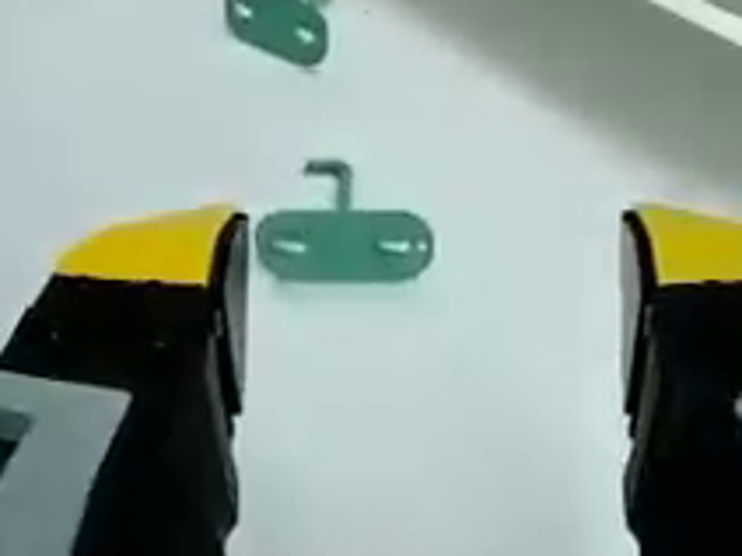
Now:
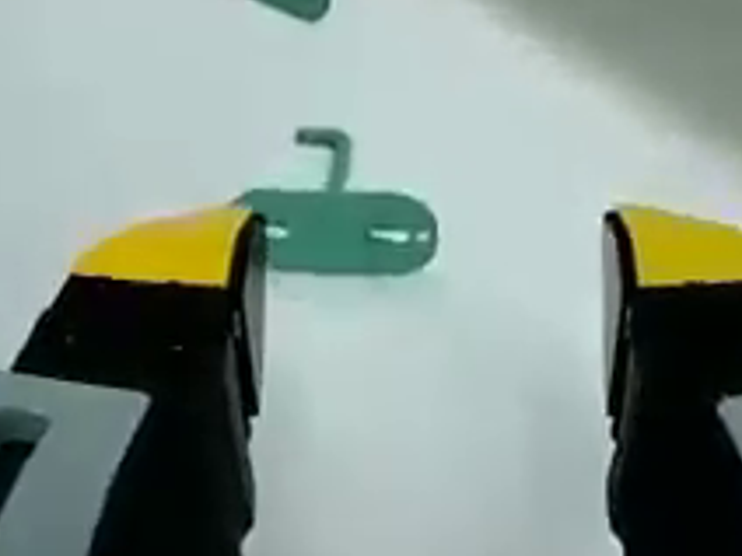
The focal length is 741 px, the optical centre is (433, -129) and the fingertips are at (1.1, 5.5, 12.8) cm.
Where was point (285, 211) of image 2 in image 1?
[300, 228]
